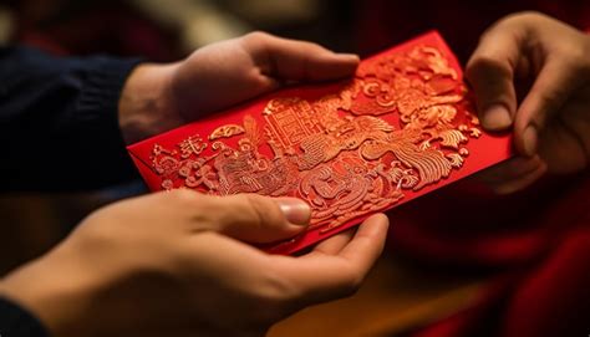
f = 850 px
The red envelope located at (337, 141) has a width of 0.070 m.
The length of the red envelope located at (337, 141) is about 0.178 m.
